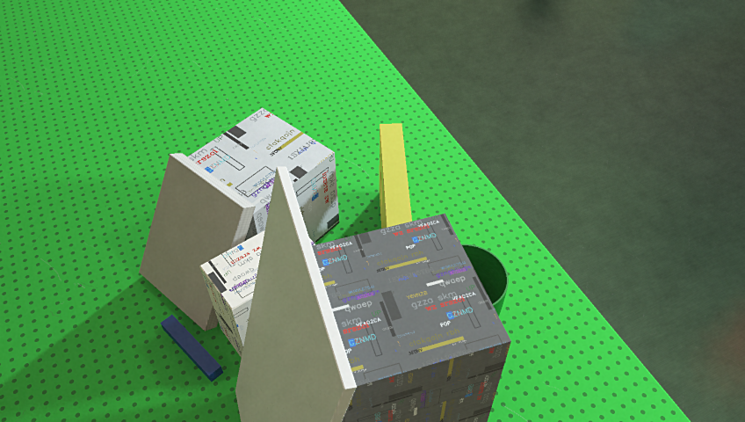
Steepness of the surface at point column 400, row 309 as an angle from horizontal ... 0 deg
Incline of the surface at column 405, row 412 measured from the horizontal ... 90 deg
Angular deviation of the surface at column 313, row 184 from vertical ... 0 deg
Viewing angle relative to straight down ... 42 deg
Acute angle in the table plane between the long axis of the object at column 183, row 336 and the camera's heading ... 45 deg
